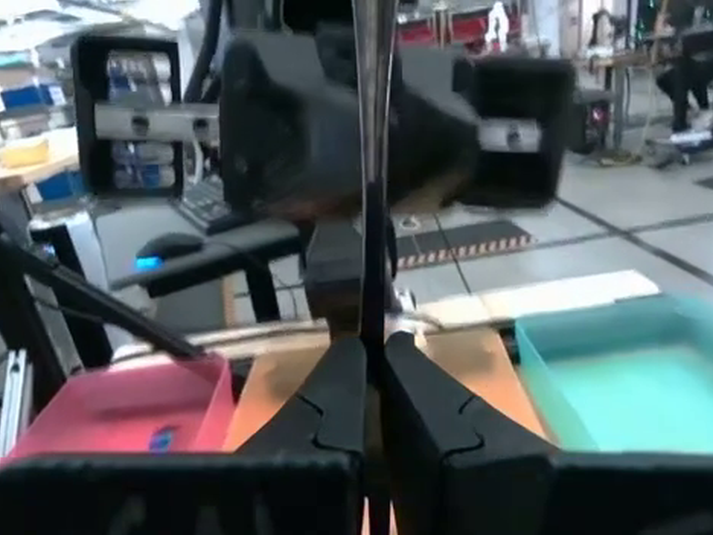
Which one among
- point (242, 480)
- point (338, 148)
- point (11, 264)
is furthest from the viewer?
point (11, 264)

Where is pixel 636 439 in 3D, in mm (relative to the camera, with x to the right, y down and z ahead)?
(245, 152, 448)

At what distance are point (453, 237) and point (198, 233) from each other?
285.6cm

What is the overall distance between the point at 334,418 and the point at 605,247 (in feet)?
11.14

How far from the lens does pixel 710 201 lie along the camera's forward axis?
3524 millimetres

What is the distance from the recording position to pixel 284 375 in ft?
1.79

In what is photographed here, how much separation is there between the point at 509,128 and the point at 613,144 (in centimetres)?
511.9

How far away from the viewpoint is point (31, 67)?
167.22 inches

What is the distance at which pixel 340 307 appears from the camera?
1.691 feet

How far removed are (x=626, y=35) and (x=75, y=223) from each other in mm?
5005

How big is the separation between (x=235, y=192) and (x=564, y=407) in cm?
36.0

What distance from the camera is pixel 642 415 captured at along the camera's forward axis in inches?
18.66

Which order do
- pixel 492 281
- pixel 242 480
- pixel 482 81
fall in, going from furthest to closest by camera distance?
pixel 492 281, pixel 482 81, pixel 242 480

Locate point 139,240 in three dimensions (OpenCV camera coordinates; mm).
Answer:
(-447, -57, 983)

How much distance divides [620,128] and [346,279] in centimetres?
496.0

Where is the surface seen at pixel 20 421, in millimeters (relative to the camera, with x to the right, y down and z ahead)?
(-357, 163, 494)

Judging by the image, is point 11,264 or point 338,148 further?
point 11,264

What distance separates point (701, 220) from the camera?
131.52 inches

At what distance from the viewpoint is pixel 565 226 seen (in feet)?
11.54

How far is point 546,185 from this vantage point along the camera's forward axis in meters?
0.21

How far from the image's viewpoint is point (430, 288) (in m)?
2.91

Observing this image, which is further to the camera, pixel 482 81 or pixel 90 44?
pixel 482 81

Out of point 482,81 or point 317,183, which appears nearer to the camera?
point 317,183
